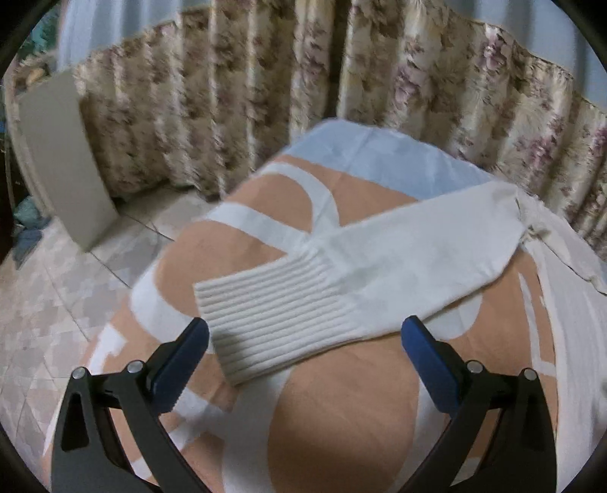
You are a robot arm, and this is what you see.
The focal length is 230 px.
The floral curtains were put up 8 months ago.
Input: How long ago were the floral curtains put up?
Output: 8 months ago
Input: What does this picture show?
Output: A white garment with a long sleeve and ribbed cuff lies on a patterned surface in front of floral curtains, with two gripper fingers in the foreground.
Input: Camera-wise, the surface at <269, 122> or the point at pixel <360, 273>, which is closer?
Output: The point at pixel <360, 273> is closer to the camera.
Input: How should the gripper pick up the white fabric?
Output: Pinch it gently, without pulling hard.
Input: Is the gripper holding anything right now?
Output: No, its fingers are open and it isn't holding anything.
